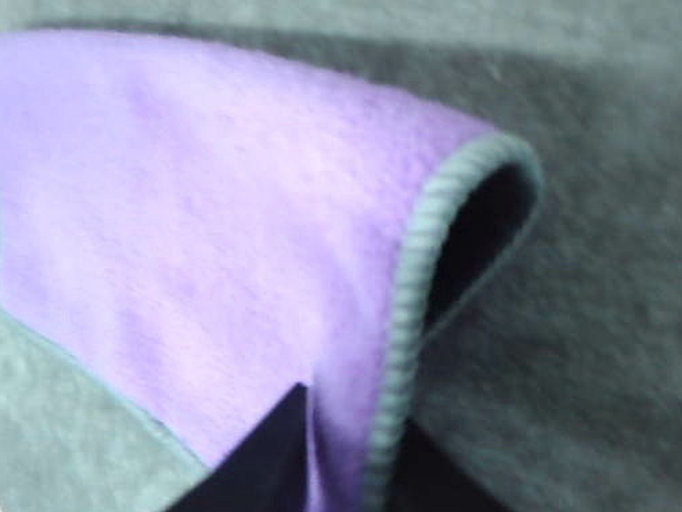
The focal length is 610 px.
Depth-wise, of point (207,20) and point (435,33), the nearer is point (435,33).
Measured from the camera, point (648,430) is 9.6 centimeters away.
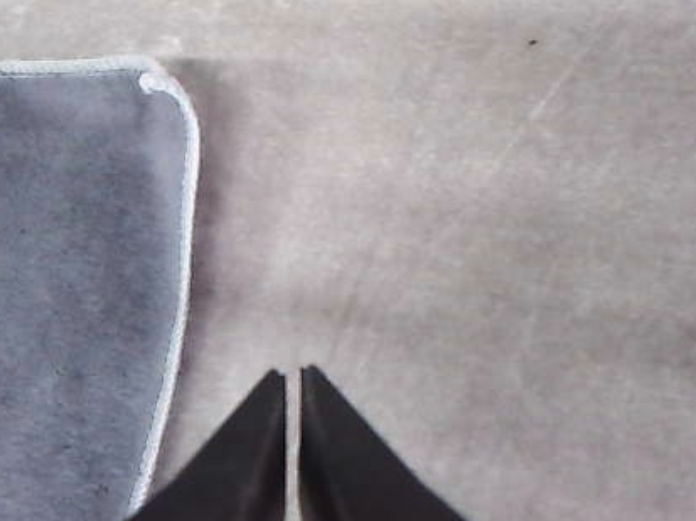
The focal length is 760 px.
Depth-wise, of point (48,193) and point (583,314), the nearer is point (583,314).
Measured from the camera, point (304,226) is 23.8 centimeters away.
